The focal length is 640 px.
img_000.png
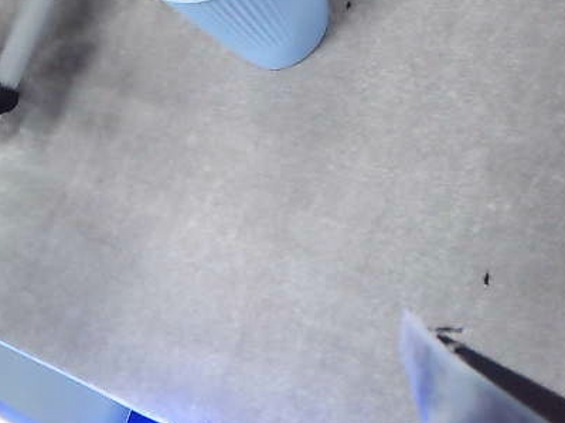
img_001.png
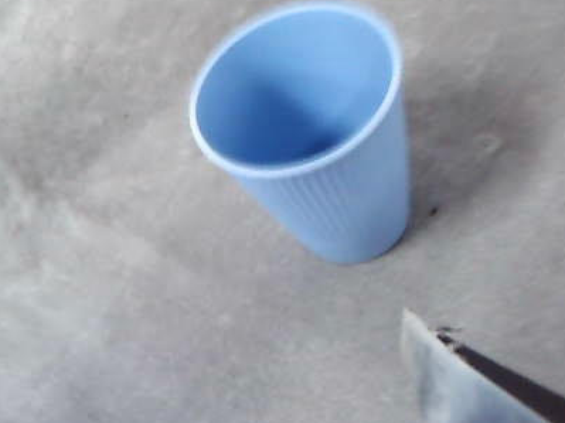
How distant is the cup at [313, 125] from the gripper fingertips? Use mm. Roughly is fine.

205mm.

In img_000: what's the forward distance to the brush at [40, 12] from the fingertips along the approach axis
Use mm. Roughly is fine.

354mm.

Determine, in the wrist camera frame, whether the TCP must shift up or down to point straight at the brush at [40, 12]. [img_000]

Up.

